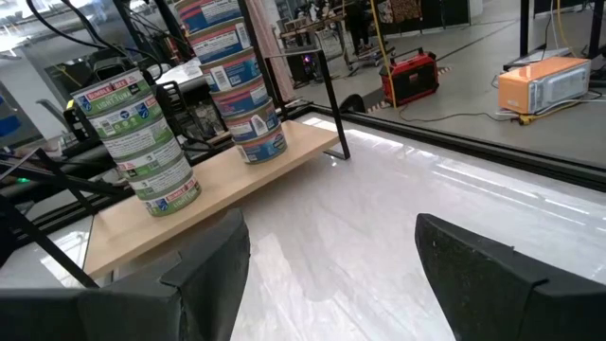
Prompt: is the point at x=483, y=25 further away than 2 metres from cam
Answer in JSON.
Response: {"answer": true}

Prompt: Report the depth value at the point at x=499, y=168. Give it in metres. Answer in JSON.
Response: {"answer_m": 0.377}

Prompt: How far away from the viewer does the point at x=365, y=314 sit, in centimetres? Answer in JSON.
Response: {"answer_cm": 26.2}

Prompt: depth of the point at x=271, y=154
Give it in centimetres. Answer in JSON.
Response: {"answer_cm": 49.1}

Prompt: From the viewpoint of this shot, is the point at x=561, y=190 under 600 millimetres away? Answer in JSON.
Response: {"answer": true}

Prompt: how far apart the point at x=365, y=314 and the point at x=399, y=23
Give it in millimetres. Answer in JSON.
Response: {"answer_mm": 6075}

